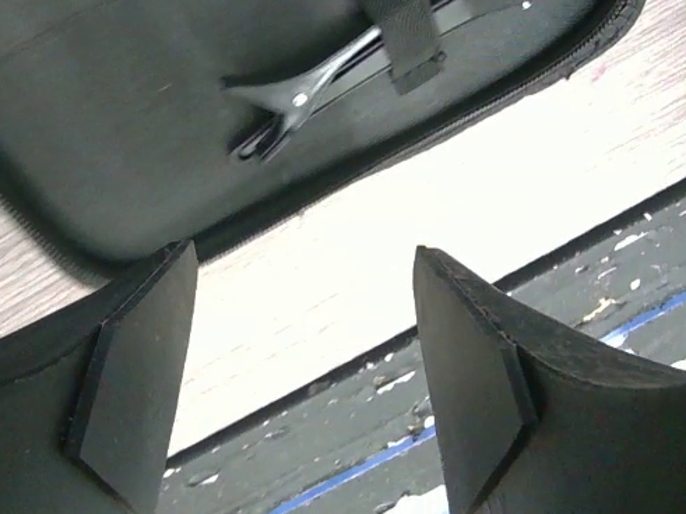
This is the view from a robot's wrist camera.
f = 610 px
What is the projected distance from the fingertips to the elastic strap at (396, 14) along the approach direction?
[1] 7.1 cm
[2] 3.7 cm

[1]

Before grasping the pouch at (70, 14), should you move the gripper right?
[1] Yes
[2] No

[2]

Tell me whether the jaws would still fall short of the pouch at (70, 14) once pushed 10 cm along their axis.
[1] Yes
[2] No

[2]

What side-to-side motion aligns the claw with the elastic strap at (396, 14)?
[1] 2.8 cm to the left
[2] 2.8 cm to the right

[2]

